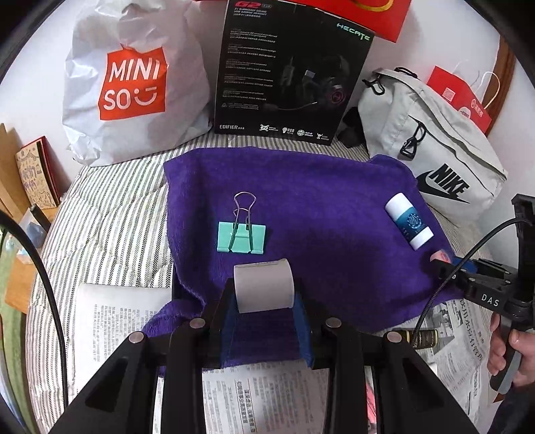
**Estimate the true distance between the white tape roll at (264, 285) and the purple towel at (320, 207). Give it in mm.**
158 mm

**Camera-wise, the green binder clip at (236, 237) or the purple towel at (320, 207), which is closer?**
the green binder clip

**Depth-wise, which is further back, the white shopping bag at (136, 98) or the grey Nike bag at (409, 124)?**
the grey Nike bag

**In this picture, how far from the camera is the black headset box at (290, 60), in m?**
0.207 m

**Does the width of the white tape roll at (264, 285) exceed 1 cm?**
yes

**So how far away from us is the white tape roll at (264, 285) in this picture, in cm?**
10.3 cm

